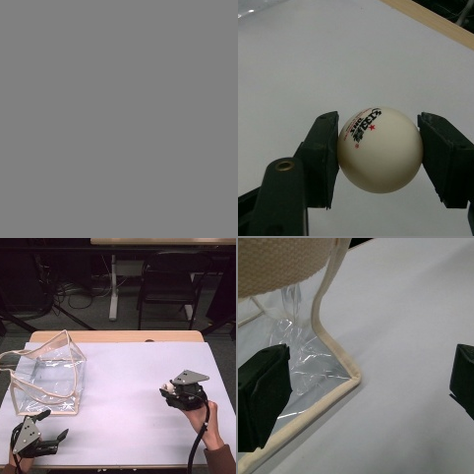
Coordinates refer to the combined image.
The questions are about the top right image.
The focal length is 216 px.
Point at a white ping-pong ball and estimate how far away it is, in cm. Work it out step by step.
Pixel: (380, 149)
Opposite edges: (349, 119), (411, 181)
Apparent size = sqrt((411 - 349)^2 + (181 - 119)^2) = 88 px
True size: about 3.7 cm
Distance = focal length * true size / apparent size = 216 * 3.7 / 88 = 9.1 cm
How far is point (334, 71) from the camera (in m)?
0.285
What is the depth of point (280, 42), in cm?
29.9
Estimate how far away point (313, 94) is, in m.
0.259
